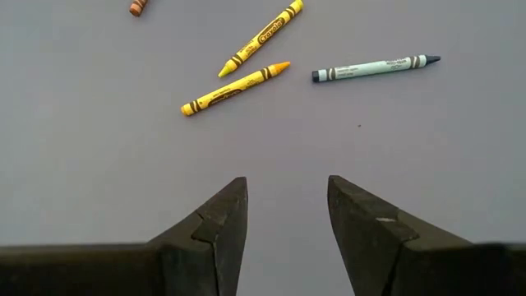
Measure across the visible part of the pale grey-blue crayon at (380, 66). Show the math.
Physical size ≈ 9.2 cm
Edge pixels: (312, 77), (440, 58)
Size in the image = √((440 − 312)² + (77 − 58)²) = 129 px
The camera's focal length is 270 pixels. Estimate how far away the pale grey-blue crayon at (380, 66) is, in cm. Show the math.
Distance = focal length × physical size ÷ size in the image = 270 × 9.2 ÷ 129 = 19.3 cm
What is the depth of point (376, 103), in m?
0.193
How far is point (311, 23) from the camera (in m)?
0.218
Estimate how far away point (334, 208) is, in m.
0.097
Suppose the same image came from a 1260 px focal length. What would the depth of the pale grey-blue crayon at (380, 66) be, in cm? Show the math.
Distance = focal length × physical size ÷ size in the image = 1260 × 9.2 ÷ 129 = 89.9 cm
